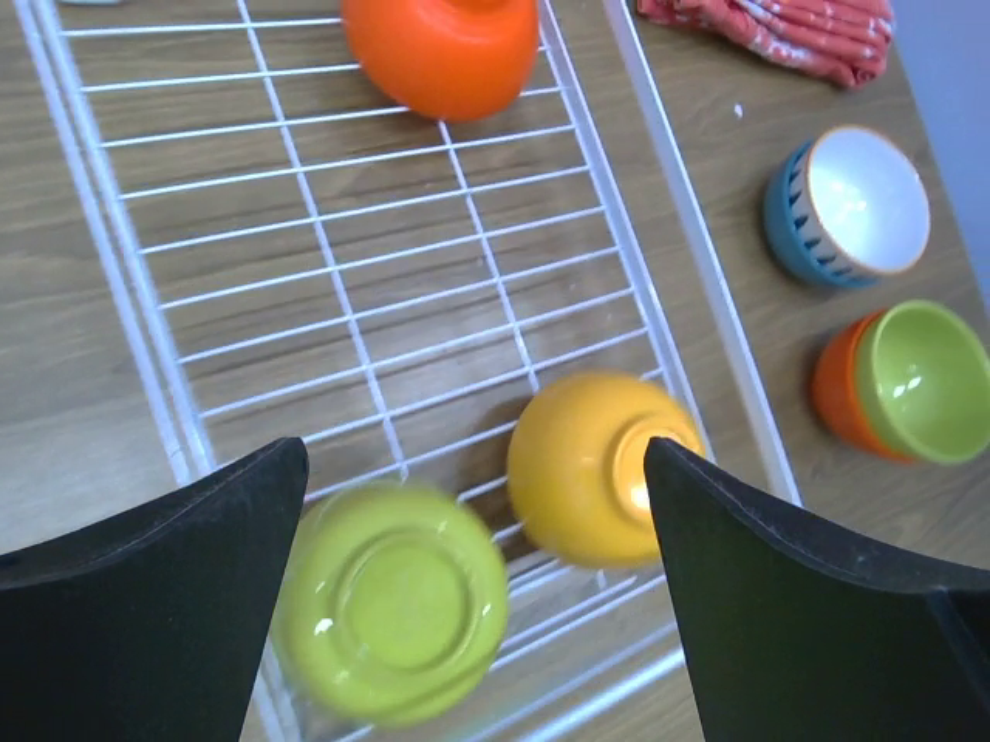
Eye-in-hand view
What's the along-axis gap between the gripper tips and the yellow-green bowl located at (922, 367)? A rough figure will do.
0.21 metres
how far to the blue bowl located at (789, 248) from the fingertips
A rough figure will do.
0.38 metres
Can you tell which is nearer the fingertips, the orange bowl located at (832, 382) or the white bowl located at (857, 192)?
the orange bowl
In the photo, does the yellow-green bowl located at (922, 367) appear to the left of the hand?
no
